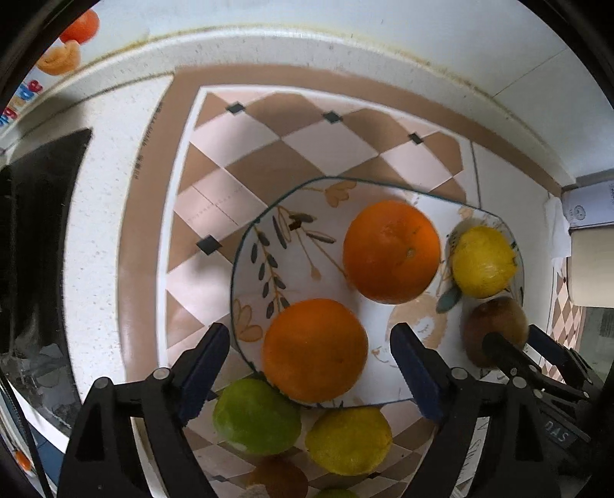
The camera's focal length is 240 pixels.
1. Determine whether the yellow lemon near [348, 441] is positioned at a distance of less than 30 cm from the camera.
Yes
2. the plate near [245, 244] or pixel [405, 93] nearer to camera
The plate near [245, 244]
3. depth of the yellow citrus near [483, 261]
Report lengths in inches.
Approx. 5.3 in
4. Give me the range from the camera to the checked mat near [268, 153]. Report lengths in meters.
Approx. 0.168 m
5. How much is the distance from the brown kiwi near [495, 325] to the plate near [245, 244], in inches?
Approx. 7.5 in
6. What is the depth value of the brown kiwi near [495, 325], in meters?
Approx. 0.135 m
